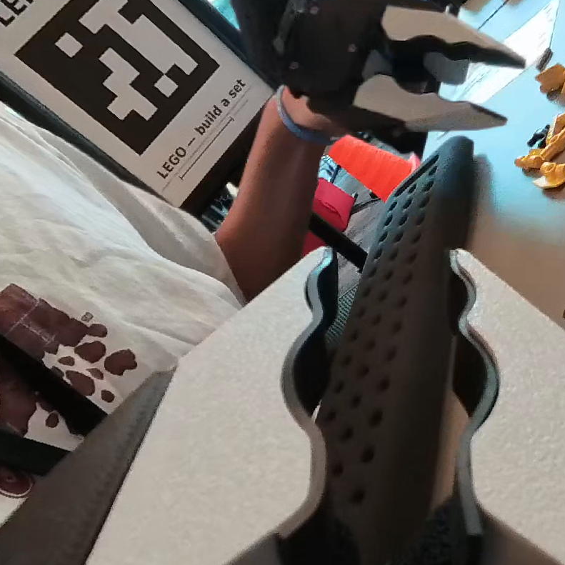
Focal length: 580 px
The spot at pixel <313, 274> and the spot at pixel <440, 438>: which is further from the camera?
the spot at pixel <440, 438>
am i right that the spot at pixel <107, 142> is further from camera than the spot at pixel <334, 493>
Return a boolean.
true
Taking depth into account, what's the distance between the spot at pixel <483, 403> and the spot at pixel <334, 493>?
approximately 7.9 inches
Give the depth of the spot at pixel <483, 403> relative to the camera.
approximately 3.5 inches
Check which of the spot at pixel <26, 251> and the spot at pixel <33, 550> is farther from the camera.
the spot at pixel <26, 251>
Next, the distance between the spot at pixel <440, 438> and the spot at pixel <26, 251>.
approximately 9.8 inches
